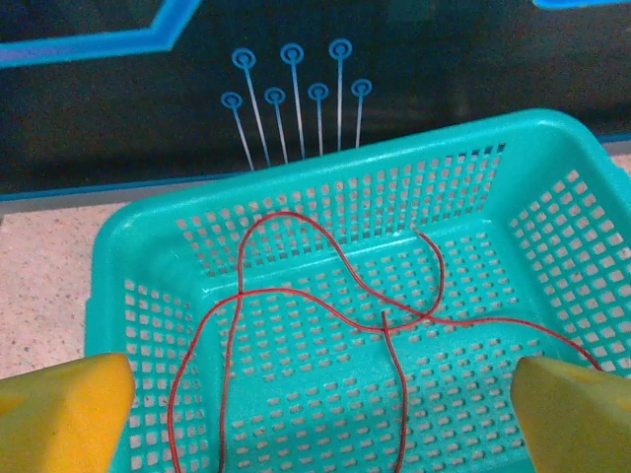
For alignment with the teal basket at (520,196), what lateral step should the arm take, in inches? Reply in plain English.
Seen from the wrist camera, the teal basket at (520,196) is offset from the fingertips by 6.5 in to the right.
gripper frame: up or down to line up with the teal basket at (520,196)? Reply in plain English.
To aim directly at the teal basket at (520,196), the end effector must shift, in its own frame, down.
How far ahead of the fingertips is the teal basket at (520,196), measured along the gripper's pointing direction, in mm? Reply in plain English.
Projected onto the approach axis, the distance from the fingertips to the teal basket at (520,196) comes to 233 mm.
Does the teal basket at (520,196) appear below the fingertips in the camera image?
No.
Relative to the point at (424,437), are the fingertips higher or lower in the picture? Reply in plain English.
The fingertips are higher in the picture.
